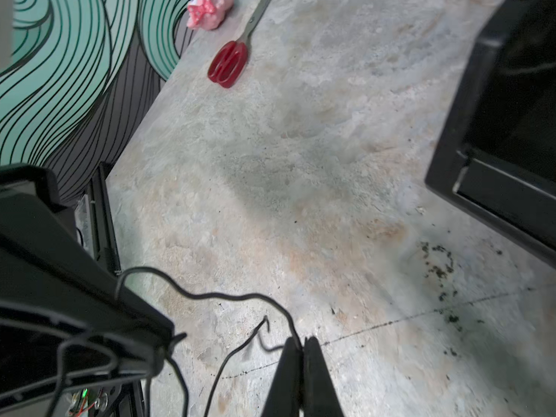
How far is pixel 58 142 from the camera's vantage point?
0.482m

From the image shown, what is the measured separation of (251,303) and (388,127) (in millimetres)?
167

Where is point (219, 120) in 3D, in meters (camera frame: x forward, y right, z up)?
(0.315, -0.069, 0.101)

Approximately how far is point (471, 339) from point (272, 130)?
0.697 ft

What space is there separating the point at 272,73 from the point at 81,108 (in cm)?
38.5

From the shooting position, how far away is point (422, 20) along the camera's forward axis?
0.590ft

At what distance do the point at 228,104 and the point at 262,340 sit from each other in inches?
9.71

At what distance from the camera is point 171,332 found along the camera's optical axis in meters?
0.093

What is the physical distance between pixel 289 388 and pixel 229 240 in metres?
0.189

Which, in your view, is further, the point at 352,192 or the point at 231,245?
the point at 231,245

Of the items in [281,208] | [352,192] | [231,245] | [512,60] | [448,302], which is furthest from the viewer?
[231,245]

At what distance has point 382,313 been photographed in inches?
5.89

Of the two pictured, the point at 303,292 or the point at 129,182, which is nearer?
the point at 303,292

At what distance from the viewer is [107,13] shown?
0.411 meters

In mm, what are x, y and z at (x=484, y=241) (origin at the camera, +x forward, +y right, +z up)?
(126, 110, -16)

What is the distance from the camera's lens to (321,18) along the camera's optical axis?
249mm

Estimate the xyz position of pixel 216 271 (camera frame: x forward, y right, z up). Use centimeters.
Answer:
(25.0, -5.8, -5.7)

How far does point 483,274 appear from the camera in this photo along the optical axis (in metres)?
0.123

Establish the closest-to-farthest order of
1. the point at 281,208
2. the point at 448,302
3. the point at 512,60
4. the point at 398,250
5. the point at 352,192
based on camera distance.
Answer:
the point at 512,60 → the point at 448,302 → the point at 398,250 → the point at 352,192 → the point at 281,208

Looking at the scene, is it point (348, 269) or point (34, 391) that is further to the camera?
point (348, 269)

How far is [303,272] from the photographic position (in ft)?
0.624

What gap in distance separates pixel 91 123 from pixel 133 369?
0.526 meters

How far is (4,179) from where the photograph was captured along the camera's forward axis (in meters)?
0.121
